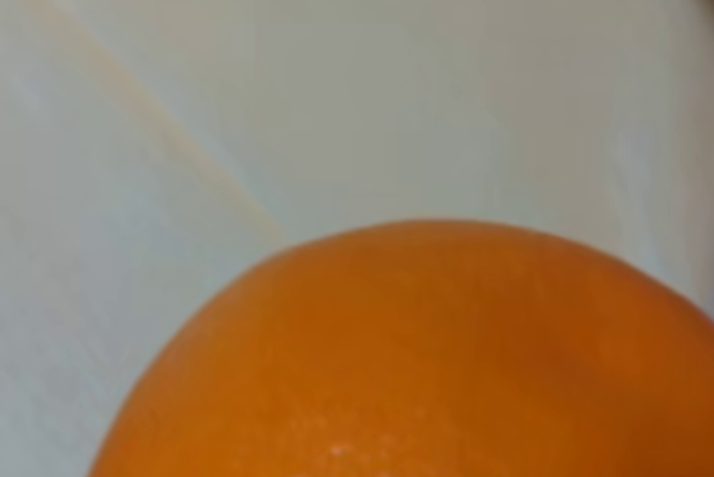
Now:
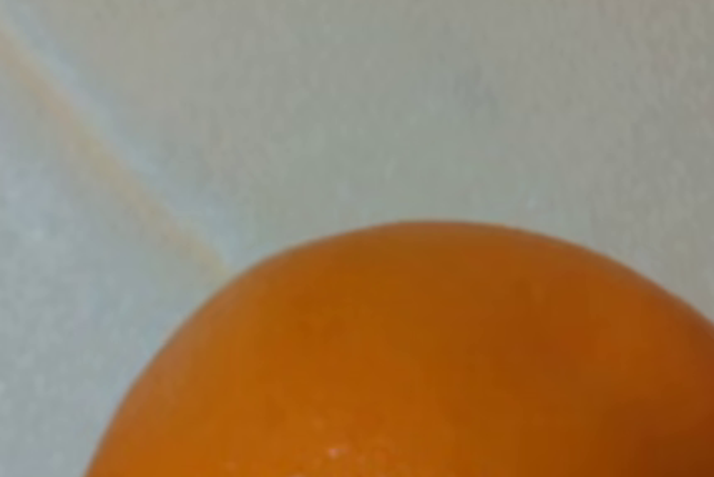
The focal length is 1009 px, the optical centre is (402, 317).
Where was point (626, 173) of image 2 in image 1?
[468, 27]
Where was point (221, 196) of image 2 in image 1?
[170, 56]
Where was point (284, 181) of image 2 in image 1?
[217, 42]
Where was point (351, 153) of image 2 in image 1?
[266, 19]
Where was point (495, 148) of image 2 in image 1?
[373, 12]
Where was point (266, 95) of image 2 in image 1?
out of view
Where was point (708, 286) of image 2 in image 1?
[530, 110]
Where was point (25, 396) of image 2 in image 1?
[22, 219]
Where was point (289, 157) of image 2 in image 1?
[220, 23]
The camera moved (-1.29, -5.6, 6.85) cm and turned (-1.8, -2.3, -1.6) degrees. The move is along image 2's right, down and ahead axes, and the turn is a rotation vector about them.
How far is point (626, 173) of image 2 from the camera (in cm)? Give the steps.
Same point in image 1: (468, 27)
Lens distortion: small
Without the rotation = (468, 27) rotated by (1.8, 2.3, 1.6) degrees = (518, -6)
Parallax in y = -6 − 173 = -179 px
Pixels from centre = -6 − 317 = -323 px
Depth = (focal length × move down − pixels from centre × move ahead) / parallax = (1009 × (-5.6) − (-323) × 6.85) / (-179) = (-5650.4 − (-2212.55)) / (-179) = -3437.85 / (-179) = 19.2 cm
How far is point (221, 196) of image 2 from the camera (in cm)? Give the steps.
Same point in image 1: (170, 56)
Lens distortion: small
Without the rotation = (170, 56) rotated by (1.8, 2.3, 1.6) degrees = (218, 18)
Parallax in y = 18 − 196 = -178 px
Pixels from centre = 18 − 317 = -299 px
Depth = (focal length × move down − pixels from centre × move ahead) / parallax = (1009 × (-5.6) − (-299) × 6.85) / (-178) = (-5650.4 − (-2048.15)) / (-178) = -3602.25 / (-178) = 20.2 cm
